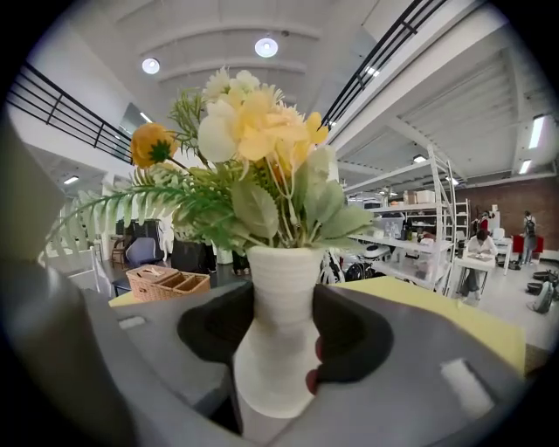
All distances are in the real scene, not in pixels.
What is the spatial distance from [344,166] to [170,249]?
17.343ft

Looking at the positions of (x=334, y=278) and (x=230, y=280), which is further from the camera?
(x=230, y=280)

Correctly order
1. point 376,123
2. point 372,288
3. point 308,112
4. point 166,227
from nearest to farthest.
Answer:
1. point 372,288
2. point 376,123
3. point 166,227
4. point 308,112

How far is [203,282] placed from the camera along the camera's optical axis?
1.193 feet

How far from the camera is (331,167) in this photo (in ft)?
9.005

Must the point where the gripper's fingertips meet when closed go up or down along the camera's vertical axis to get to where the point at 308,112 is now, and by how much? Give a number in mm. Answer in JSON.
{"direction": "up", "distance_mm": 4056}

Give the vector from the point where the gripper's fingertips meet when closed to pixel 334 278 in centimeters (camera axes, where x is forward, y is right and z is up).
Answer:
(140.5, 66.7, -68.2)

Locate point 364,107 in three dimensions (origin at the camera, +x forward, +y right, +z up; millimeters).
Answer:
(1412, 1222, 1668)

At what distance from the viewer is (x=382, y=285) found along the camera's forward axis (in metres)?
0.476

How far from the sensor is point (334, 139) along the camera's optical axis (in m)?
2.326

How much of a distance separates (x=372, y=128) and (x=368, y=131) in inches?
3.39

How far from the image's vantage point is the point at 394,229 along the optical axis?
1.600 metres

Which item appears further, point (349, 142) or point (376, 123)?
point (349, 142)

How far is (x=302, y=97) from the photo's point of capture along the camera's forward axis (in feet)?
13.251

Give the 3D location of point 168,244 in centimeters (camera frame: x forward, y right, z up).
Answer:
(278.7, -296.0, -61.9)

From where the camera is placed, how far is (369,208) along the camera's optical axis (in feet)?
5.772

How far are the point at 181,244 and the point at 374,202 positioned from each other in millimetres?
2537

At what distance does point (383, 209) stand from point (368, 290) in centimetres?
149.9

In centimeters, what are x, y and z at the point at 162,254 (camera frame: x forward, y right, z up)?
(261.8, -300.8, -86.6)

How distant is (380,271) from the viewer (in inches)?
62.20

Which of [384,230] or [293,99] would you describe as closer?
[384,230]

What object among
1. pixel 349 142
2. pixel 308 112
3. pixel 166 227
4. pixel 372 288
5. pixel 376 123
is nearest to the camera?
pixel 372 288

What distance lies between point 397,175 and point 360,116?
3.608 ft

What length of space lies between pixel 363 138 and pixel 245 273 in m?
3.255

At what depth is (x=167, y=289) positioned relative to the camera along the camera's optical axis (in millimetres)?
281

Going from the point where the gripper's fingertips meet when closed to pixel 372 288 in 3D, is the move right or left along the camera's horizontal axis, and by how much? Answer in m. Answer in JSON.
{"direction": "right", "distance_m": 0.391}

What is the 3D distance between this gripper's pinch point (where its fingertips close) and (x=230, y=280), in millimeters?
2421
